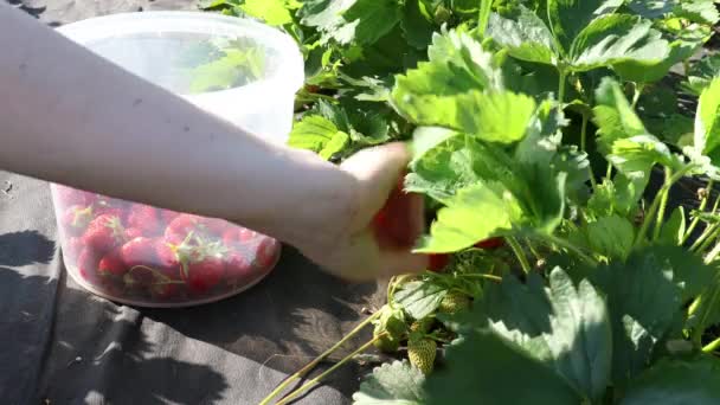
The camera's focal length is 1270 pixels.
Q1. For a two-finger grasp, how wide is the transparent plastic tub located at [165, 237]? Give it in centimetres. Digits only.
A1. 19.0

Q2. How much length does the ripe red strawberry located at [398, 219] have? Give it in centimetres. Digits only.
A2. 4.3

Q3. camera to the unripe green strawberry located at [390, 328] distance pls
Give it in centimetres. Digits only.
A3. 93.9

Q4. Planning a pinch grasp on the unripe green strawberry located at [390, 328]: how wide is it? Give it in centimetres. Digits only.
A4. 2.3

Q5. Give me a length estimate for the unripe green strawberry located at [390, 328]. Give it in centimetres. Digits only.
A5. 3.3

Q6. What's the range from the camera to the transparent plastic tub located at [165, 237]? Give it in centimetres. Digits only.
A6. 103.1

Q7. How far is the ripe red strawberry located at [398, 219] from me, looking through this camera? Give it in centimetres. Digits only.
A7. 78.1

